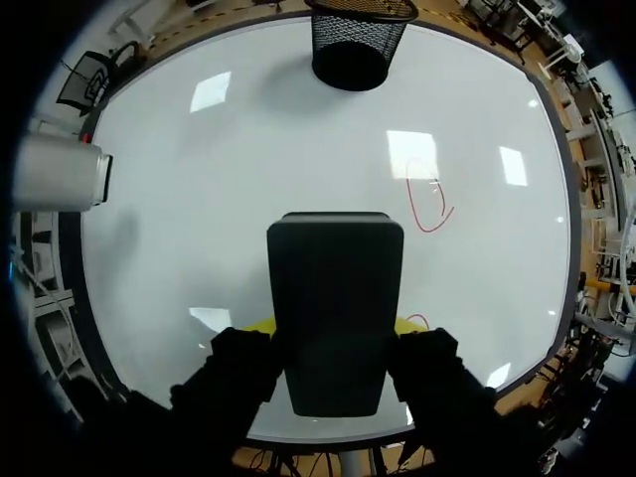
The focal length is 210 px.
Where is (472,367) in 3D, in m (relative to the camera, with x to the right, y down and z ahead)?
(0.185, 0.168, 0.187)

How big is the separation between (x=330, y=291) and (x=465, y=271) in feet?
0.573

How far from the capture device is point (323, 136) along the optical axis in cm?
17.2

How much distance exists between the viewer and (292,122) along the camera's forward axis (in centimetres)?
17.1

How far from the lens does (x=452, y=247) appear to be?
17.9 cm

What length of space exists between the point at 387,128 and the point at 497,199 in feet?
0.489

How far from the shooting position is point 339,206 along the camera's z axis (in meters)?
0.175

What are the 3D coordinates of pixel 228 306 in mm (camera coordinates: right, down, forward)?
(-97, 64, 174)

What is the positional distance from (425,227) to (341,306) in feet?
0.447

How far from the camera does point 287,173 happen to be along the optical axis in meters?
0.172

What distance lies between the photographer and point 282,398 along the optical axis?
18.0 centimetres

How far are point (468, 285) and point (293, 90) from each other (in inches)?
10.58

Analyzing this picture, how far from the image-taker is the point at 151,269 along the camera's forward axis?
0.170 metres

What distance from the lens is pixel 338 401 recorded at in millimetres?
84

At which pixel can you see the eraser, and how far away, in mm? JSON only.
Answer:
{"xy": [337, 309], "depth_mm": 76}
